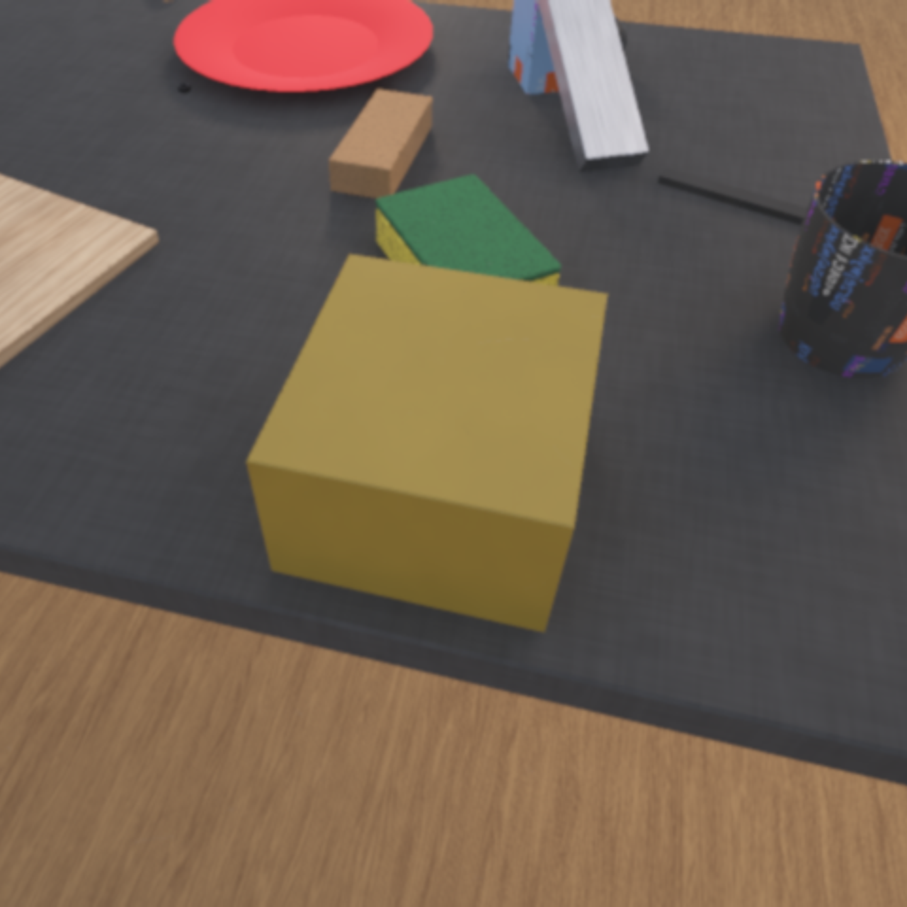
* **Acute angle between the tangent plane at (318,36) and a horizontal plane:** 0°
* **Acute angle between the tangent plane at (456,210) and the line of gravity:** 90°
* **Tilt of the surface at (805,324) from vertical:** 11°
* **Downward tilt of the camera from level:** 50°
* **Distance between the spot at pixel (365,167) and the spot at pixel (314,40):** 0.268 metres
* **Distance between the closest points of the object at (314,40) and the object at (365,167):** 0.034 metres
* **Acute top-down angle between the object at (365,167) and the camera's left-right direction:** 76°
